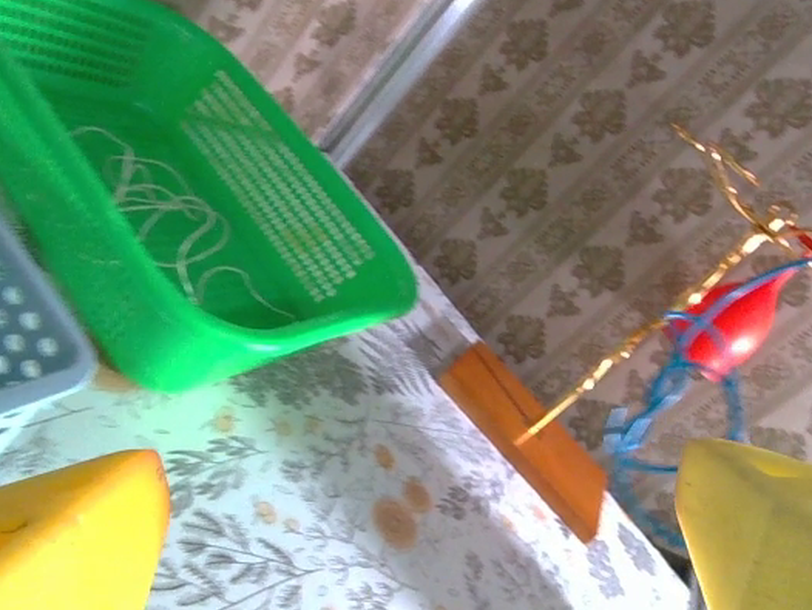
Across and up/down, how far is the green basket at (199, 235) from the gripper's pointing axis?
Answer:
17.9 cm left / 13.2 cm down
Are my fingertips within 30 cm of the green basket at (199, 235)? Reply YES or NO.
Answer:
NO
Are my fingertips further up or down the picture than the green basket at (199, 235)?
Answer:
down
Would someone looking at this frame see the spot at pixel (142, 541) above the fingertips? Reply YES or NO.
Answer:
NO
